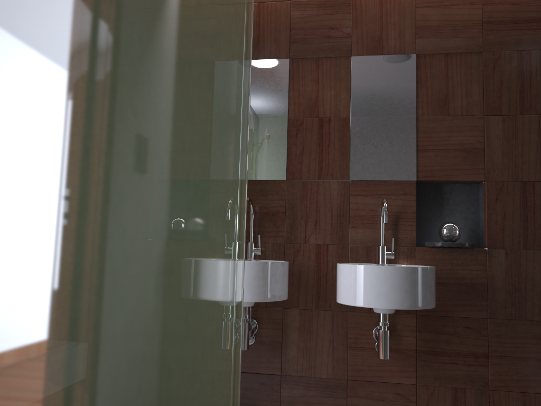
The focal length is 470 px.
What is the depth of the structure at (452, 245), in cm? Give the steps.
Opposite edges: (424, 244), (474, 245)
Physical size ≈ 23.6 cm
Apparent size = √((474 − 424)² + (245 − 244)²) = 50 px
Depth = focal length × physical size / apparent size = 470 × 23.6 / 50 = 221.8 cm
